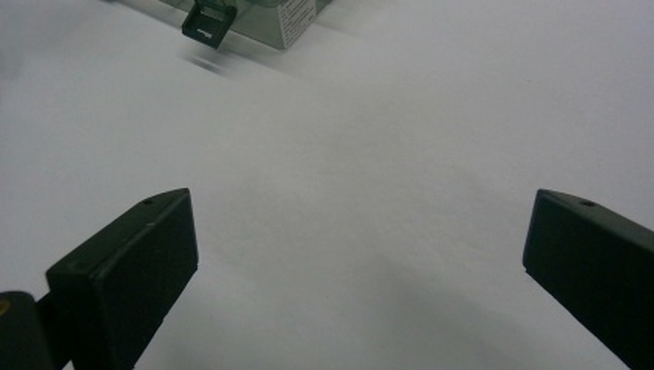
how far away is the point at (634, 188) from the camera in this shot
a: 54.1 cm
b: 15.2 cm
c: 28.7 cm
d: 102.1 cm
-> b
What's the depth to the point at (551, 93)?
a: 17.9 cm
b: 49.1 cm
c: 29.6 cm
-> a
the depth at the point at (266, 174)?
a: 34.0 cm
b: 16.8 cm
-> b
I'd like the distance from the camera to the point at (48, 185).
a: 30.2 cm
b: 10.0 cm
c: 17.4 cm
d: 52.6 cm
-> c
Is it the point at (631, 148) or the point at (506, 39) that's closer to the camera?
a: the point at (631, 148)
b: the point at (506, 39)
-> a
